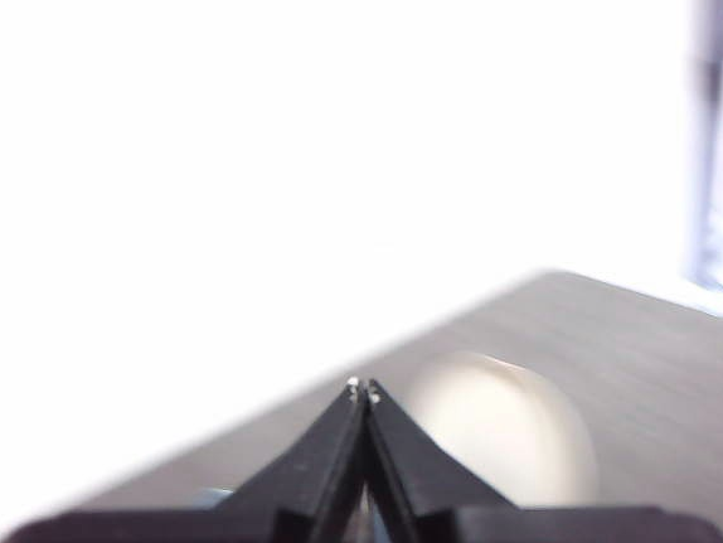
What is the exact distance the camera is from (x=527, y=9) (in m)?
1.045

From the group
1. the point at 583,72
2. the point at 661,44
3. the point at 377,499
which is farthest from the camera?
the point at 661,44

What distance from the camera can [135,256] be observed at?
736 millimetres

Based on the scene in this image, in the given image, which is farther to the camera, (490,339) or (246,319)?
(490,339)

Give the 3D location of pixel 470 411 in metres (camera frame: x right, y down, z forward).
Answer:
(0.125, 0.160, 0.652)

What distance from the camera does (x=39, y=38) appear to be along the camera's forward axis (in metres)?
0.633

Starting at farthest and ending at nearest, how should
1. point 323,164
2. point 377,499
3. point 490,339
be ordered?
1. point 490,339
2. point 323,164
3. point 377,499

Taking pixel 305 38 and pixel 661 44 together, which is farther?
pixel 661 44

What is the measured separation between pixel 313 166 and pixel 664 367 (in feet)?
2.007

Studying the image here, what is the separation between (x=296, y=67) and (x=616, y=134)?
31.03 inches

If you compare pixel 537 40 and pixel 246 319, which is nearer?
pixel 246 319

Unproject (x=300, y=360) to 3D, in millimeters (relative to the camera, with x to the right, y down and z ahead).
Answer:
(-98, 144, 918)

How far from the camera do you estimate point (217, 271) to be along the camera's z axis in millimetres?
805

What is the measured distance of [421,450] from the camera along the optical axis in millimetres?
94

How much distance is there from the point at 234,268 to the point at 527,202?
630 mm

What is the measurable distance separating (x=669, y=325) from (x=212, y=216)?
770mm

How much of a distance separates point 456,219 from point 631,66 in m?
0.561

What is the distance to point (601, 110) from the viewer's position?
1.215m

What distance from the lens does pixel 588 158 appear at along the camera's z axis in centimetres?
123.1

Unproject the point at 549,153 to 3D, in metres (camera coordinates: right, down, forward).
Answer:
(0.380, -0.239, 1.160)

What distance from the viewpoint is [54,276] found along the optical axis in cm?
68.5

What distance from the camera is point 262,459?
2.611 ft

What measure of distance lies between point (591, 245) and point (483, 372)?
0.785m
